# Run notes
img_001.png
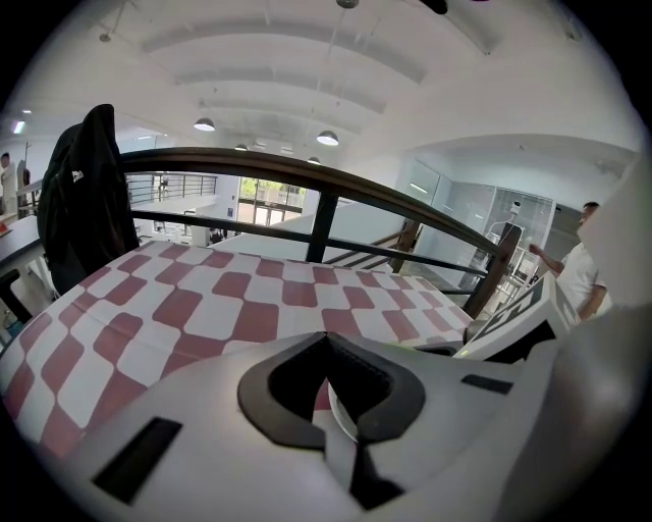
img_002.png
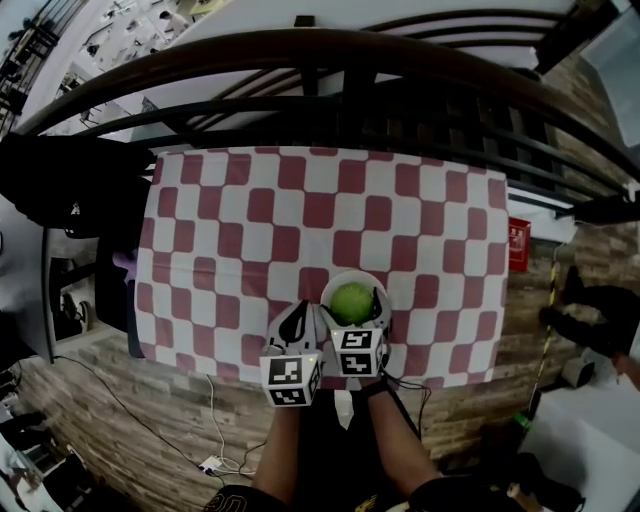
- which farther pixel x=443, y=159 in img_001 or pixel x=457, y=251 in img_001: pixel x=457, y=251 in img_001
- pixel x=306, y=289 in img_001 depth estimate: 36cm
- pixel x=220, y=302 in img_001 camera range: 25cm
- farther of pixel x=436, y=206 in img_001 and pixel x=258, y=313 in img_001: pixel x=436, y=206 in img_001
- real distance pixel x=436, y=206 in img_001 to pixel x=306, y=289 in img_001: 508cm
